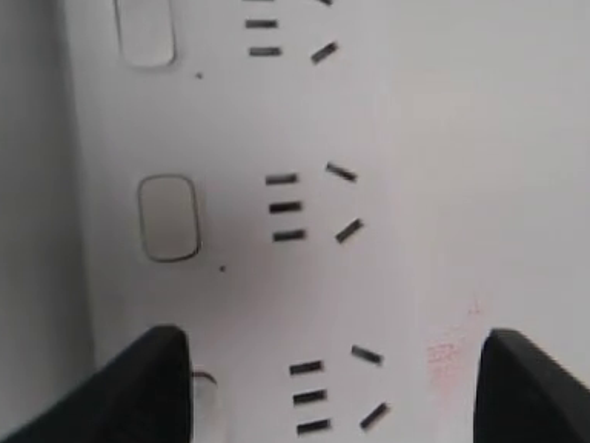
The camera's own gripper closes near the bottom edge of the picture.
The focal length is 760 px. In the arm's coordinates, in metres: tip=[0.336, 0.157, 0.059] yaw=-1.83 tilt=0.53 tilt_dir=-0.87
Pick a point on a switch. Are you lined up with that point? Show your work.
Switch: pixel (168, 202)
Where the gripper would land: (266, 384)
Gap right in the image ~ -0.022 m
Gap up in the image ~ 0.037 m
Image right, in the arm's axes = (cos(yaw), sin(yaw)) = (cos(-1.83), sin(-1.83)) = (-0.256, -0.967)
Image up, in the arm's axes = (-sin(yaw), cos(yaw)) = (0.967, -0.256)
Move = gap right * image right + gap up * image up = -0.022 * (-0.256, -0.967) + 0.037 * (0.967, -0.256) = (0.041, 0.012) m
Goal = tip + move = (0.336, 0.157) + (0.041, 0.012) = (0.377, 0.169) m
Distance to move = sqrt(0.041**2 + 0.012**2) = 0.043 m
Lined up (within 0.02 m)? 0.043 >= 0.02, so no
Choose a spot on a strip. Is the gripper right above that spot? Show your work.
Strip: pixel (383, 409)
Where the gripper would land: (266, 384)
Gap right in the image ~ 0.027 m
Gap up in the image ~ -0.006 m
Image right, in the arm's axes = (cos(yaw), sin(yaw)) = (cos(-1.83), sin(-1.83)) = (-0.256, -0.967)
Image up, in the arm's axes = (-sin(yaw), cos(yaw)) = (0.967, -0.256)
Move = gap right * image right + gap up * image up = 0.027 * (-0.256, -0.967) + (-0.006) * (0.967, -0.256) = (-0.013, -0.025) m
Goal = tip + move = (0.336, 0.157) + (-0.013, -0.025) = (0.323, 0.132) m
Distance to move = sqrt((-0.013)**2 + (-0.025)**2) = 0.028 m
Lined up (within 0.02 m)? 0.028 >= 0.02, so no
